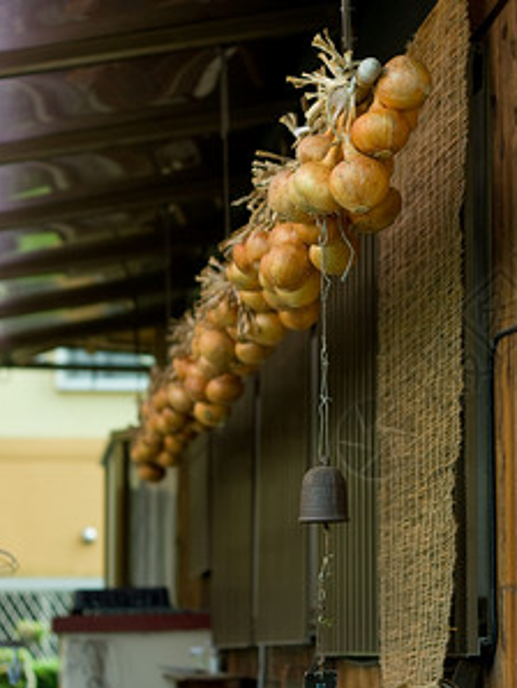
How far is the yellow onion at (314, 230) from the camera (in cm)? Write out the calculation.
Opposite edges: (298, 233), (339, 227)
Real size: about 12.6 cm
Size in the image = sqrt((339 - 298)^2 + (233 - 227)^2) = 41 px
Focal length: about 1790 px
Distance = focal length * real size / size in the image = 1790 * 12.6 / 41 = 550.1 cm
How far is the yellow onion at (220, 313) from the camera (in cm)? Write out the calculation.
Opposite edges: (225, 296), (225, 328)
Real size: about 12.9 cm
Size in the image = 328 - 296 = 32 px
Distance = focal length * real size / size in the image = 1790 * 12.9 / 32 = 721.6 cm
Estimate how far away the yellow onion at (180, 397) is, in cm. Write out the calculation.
Opposite edges: (169, 383), (188, 412)
Real size: about 17.3 cm
Size in the image = sqrt((188 - 169)^2 + (412 - 383)^2) = 35 px
Distance = focal length * real size / size in the image = 1790 * 17.3 / 35 = 884.8 cm
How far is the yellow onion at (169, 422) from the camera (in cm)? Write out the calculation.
Opposite edges: (157, 423), (186, 423)
Real size: about 15.7 cm
Size in the image = 186 - 157 = 29 px
Distance = focal length * real size / size in the image = 1790 * 15.7 / 29 = 969.1 cm
